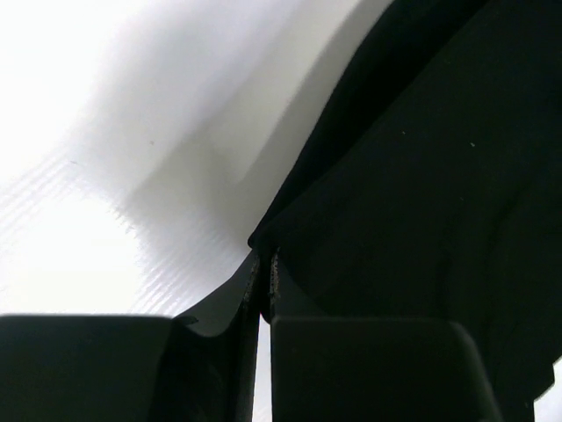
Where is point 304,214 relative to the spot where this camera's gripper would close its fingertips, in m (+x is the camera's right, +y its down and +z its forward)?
(0.018, -0.017, 0.034)

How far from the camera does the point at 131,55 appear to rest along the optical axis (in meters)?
0.163

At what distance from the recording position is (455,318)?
0.230m

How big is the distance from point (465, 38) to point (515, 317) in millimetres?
192

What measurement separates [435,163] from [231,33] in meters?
0.135

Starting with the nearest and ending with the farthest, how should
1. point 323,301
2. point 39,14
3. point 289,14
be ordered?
point 39,14 < point 289,14 < point 323,301

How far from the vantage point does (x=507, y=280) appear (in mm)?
233

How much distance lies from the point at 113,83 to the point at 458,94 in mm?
188

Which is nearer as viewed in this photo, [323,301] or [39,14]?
[39,14]

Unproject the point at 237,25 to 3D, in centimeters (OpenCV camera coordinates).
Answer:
(-2.2, -9.5, 17.4)

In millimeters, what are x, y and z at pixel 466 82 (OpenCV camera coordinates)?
(109, -78, 201)

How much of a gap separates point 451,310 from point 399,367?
22.8 cm

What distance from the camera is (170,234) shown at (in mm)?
187

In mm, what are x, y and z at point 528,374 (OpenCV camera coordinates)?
(190, 123, 262)

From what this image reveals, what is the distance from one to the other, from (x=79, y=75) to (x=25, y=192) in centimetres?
6.1

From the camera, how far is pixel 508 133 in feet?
0.704

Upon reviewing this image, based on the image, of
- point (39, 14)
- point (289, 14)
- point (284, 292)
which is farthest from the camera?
point (289, 14)

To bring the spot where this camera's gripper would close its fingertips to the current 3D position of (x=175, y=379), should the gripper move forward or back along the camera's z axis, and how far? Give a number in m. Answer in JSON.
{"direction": "back", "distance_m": 0.113}

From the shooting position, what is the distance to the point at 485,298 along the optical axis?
0.232 meters

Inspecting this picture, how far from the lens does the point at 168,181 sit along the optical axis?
181 mm

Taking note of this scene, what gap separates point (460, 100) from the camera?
0.201m

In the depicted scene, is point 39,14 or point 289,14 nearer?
point 39,14

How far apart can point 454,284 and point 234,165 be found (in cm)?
16.0

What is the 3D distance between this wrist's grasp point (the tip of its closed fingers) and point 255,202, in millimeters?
54

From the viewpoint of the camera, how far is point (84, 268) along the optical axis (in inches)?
6.99

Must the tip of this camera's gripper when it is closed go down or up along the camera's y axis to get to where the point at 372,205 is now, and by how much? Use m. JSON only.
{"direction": "up", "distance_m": 0.022}

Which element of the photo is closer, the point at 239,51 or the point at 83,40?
the point at 83,40
